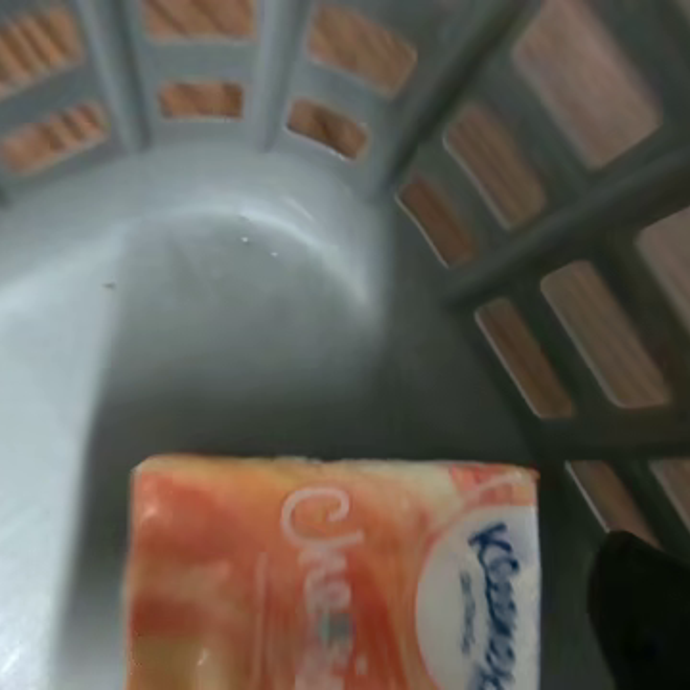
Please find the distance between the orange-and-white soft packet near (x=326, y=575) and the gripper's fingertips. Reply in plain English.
The gap between the jaw tips and the orange-and-white soft packet near (x=326, y=575) is about 0.7 cm.
